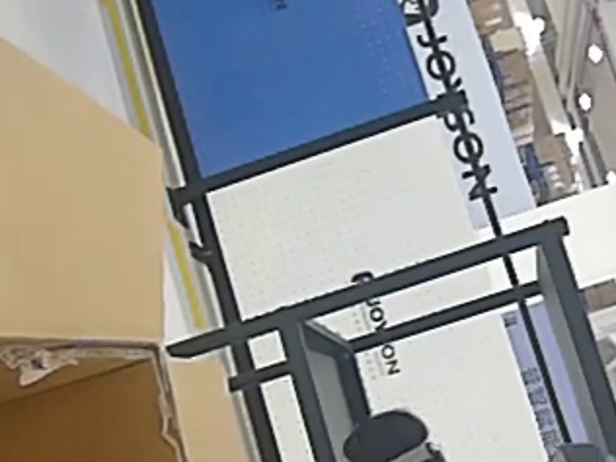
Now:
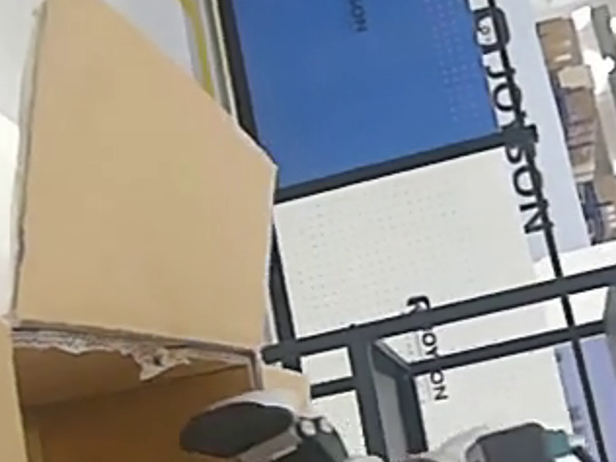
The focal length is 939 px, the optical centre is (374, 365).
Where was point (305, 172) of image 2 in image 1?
[236, 156]
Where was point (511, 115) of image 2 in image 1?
[444, 84]
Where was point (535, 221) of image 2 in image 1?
[476, 188]
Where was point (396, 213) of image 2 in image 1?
[333, 190]
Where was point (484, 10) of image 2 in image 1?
out of view
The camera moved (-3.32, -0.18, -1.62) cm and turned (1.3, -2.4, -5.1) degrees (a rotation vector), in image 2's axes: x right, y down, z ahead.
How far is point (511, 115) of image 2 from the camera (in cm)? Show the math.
Same point in image 1: (444, 84)
Lens distortion: small
Without the rotation = (444, 84) rotated by (-1.3, 2.4, 5.1) degrees = (507, 115)
Disparity in x = 507 - 511 = -4 px, too small to triangulate
Depth by eye ≈ 347.4 cm
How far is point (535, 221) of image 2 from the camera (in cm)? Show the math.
Same point in image 1: (476, 188)
Lens distortion: small
Without the rotation = (476, 188) rotated by (-1.3, 2.4, 5.1) degrees = (530, 221)
Disparity in x = 530 - 535 = -5 px, too small to triangulate
Depth by eye ≈ 340.0 cm
